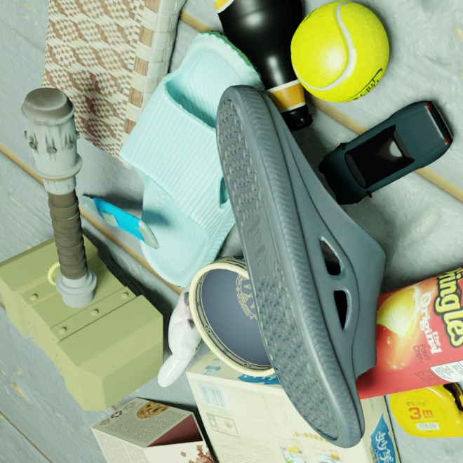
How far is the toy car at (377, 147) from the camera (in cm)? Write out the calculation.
Opposite edges: (329, 186), (445, 118)
Actual size ≈ 9.7 cm
Size in pixels = √((445 - 329)² + (186 - 118)²) = 134 px
Focal length ≈ 640 px
Distance = focal length × actual size / size in pixels = 640 × 9.7 / 134 = 46.3 cm
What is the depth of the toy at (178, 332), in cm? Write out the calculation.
Opposite edges: (187, 288), (165, 387)
Actual size ≈ 10.5 cm
Size in pixels = √((187 - 165)² + (387 - 288)²) = 101 px
Distance = focal length × actual size / size in pixels = 640 × 10.5 / 101 = 66.5 cm
